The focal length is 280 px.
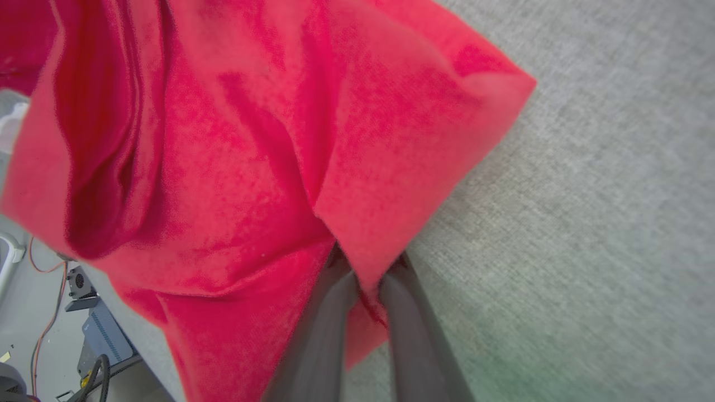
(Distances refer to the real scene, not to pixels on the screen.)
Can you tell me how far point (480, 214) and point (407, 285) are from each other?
33 mm

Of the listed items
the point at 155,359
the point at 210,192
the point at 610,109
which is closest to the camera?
the point at 610,109

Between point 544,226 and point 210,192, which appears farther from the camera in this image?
point 210,192

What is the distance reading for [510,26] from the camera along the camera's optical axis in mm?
78

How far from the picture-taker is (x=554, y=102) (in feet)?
0.250

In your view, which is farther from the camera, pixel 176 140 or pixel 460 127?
pixel 176 140

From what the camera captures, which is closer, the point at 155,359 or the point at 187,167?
the point at 187,167

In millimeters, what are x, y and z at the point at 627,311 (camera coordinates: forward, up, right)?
(74, -32, 77)

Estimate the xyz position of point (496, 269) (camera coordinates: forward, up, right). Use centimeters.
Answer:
(8.4, -2.2, 4.3)

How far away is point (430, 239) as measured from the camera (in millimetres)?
89

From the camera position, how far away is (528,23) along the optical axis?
77mm

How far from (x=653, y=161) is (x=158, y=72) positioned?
18.8cm

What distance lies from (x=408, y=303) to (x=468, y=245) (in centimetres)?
3.1

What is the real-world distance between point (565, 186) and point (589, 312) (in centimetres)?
3.7

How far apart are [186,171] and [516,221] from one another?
0.133 m

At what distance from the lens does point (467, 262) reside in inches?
3.40

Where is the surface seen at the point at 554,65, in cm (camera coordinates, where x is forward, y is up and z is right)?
(7.6, 3.8, 5.6)

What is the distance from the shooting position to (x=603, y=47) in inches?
2.83

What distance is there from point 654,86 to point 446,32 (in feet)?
0.191

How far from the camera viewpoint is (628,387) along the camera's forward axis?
2.93 inches

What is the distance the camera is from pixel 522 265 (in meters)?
0.082

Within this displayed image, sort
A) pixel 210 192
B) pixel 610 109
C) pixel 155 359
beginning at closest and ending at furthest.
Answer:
pixel 610 109, pixel 210 192, pixel 155 359

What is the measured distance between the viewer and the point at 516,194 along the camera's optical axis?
81mm
